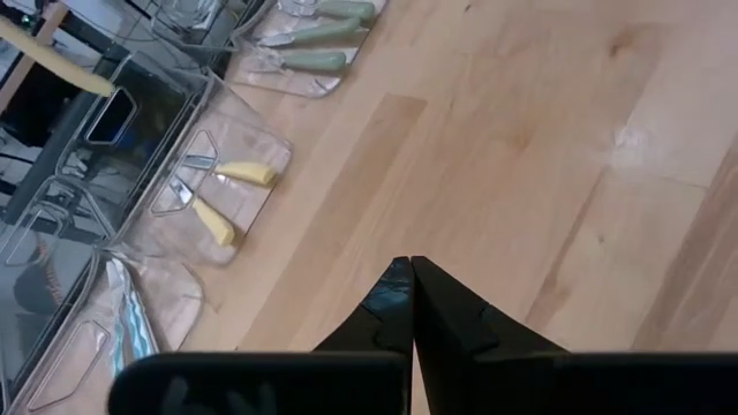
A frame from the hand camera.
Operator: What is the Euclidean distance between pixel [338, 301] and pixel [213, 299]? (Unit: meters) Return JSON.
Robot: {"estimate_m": 0.149}
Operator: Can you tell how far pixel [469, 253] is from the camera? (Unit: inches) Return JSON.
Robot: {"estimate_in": 9.4}
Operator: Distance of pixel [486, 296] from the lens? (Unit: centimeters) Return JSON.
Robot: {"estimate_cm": 22.3}
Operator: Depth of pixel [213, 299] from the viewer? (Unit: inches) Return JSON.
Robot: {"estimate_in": 14.0}
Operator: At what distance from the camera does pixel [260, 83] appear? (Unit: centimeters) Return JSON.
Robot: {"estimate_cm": 46.4}
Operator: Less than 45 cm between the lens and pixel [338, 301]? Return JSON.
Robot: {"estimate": true}
